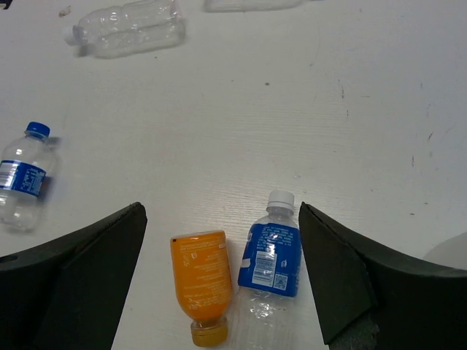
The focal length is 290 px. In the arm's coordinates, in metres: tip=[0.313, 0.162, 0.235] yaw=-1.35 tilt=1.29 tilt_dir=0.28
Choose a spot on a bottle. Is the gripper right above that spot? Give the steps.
Bottle: pixel (28, 158)
Spot straight below the gripper: (256, 254)
Offset right in the picture ≈ -0.340 m
Offset up in the picture ≈ 0.145 m
Picture right, in the arm's axes = (cos(yaw), sin(yaw)) = (cos(-1.35), sin(-1.35)) = (0.219, -0.976)
Picture up, in the arm's axes = (-sin(yaw), cos(yaw)) = (0.976, 0.219)
Move = offset right × picture right + offset up × picture up = -0.340 × (0.219, -0.976) + 0.145 × (0.976, 0.219) = (0.067, 0.364) m
Target = tip + move = (0.313, 0.162) + (0.067, 0.364) = (0.380, 0.526) m
Distance to move = √(0.067² + 0.364²) = 0.370 m
Lined up (within 0.02 m)? 0.370 ≥ 0.02, so no
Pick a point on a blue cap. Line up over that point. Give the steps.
Blue cap: pixel (36, 127)
Spot straight below the gripper: (256, 254)
Offset right in the picture ≈ -0.332 m
Offset up in the picture ≈ 0.192 m
Picture right, in the arm's axes = (cos(yaw), sin(yaw)) = (cos(-1.35), sin(-1.35)) = (0.219, -0.976)
Picture up, in the arm's axes = (-sin(yaw), cos(yaw)) = (0.976, 0.219)
Move = offset right × picture right + offset up × picture up = -0.332 × (0.219, -0.976) + 0.192 × (0.976, 0.219) = (0.115, 0.366) m
Target = tip + move = (0.313, 0.162) + (0.115, 0.366) = (0.428, 0.528) m
Distance to move = √(0.115² + 0.366²) = 0.384 m
Lined up already (within 0.02 m)? 0.384 ≥ 0.02, so no
